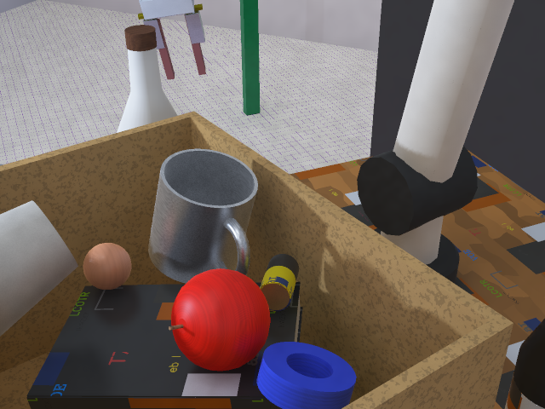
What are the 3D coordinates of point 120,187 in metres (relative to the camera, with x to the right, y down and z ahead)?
(-0.151, -0.016, 0.691)

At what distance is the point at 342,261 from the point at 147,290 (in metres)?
0.167

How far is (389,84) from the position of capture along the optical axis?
1.989 metres

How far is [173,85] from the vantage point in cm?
322.1

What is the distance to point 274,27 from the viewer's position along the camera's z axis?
379.7 cm

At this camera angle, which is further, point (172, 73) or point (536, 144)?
point (536, 144)

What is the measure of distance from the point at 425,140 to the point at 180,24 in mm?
3514

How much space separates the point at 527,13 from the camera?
142.7 cm

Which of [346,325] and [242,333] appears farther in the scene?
[346,325]

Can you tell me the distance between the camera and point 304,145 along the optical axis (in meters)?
2.698

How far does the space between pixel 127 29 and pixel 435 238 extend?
401mm

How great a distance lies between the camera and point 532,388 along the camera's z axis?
0.515 m

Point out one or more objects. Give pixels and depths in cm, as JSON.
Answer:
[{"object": "ball", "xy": [107, 266], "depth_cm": 57.0}]

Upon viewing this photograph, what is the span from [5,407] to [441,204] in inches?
19.01

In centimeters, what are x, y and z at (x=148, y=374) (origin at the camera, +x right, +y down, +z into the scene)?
(-8.9, 12.2, 50.0)

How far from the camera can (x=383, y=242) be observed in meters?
0.514

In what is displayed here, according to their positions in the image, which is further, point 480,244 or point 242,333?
point 480,244

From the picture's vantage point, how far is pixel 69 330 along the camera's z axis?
1.810 feet
